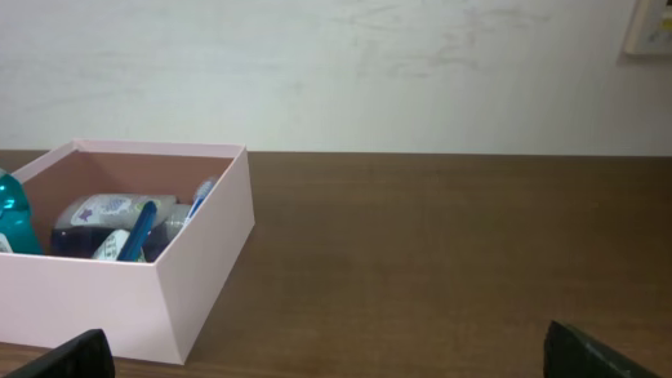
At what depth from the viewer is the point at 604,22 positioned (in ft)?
1.77

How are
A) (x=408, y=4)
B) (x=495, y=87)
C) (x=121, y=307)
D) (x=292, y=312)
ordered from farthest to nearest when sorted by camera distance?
(x=495, y=87) > (x=408, y=4) > (x=292, y=312) > (x=121, y=307)

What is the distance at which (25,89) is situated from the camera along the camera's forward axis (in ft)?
1.96

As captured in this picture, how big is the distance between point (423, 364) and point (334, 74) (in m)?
0.40

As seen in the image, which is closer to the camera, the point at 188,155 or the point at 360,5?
the point at 188,155

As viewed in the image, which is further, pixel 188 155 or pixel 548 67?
pixel 548 67

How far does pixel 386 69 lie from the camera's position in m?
0.57

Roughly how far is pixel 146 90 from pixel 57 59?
13.1cm

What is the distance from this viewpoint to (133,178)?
0.44 meters

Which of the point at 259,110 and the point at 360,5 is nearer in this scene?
the point at 360,5

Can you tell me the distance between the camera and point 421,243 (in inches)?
16.82

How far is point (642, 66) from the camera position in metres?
0.56

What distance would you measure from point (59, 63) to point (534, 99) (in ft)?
2.19

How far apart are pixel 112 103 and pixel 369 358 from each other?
530mm

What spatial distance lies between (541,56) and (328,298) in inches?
17.02

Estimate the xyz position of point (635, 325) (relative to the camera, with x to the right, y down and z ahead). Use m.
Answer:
(0.230, 0.105, 0.330)

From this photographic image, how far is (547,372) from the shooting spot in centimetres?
9.5

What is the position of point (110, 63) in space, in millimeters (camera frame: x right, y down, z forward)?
(-320, -177, 576)

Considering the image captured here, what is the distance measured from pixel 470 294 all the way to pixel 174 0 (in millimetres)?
498

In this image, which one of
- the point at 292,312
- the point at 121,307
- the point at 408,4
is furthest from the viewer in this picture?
the point at 408,4

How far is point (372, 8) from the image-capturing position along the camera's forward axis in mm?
536

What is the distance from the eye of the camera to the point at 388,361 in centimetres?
29.6

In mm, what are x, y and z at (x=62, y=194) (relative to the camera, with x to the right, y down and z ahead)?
(-279, 5, 408)
